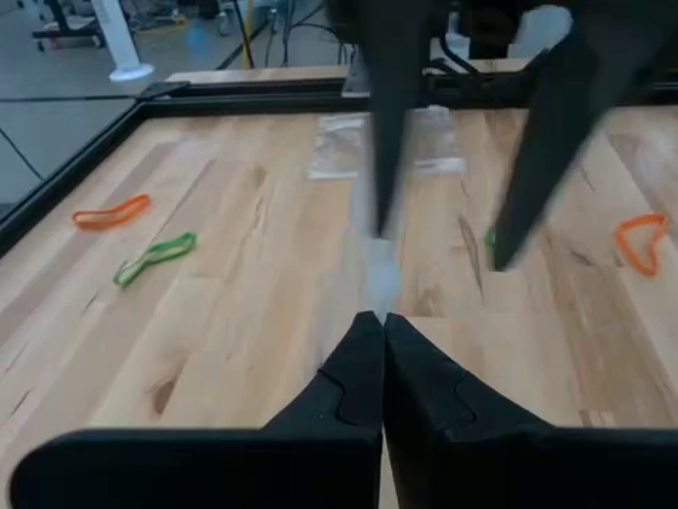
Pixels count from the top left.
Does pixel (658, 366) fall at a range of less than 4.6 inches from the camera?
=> no
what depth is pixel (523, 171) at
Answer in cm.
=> 10.8
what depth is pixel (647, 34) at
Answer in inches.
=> 4.0
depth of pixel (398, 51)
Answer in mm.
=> 109
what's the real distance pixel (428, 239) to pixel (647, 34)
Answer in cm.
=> 29.4
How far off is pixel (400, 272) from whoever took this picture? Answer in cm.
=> 36.7
